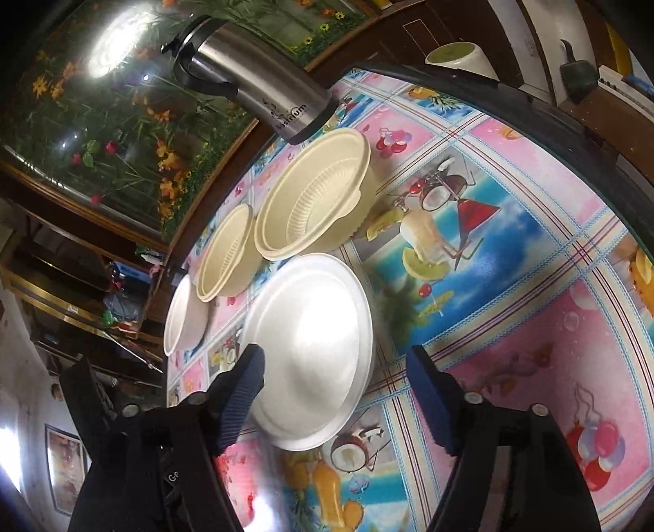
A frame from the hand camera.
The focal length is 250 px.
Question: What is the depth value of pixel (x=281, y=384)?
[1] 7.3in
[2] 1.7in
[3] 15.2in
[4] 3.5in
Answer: 1

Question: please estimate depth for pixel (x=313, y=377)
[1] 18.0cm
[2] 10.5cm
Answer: 1

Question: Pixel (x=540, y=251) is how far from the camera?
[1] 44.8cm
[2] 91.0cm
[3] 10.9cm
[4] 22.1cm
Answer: 3

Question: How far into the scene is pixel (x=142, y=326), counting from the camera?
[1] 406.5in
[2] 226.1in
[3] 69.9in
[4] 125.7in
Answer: 3

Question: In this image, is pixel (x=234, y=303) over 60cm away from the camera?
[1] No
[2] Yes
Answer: 1

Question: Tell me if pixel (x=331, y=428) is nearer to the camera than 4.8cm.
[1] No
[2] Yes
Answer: 1

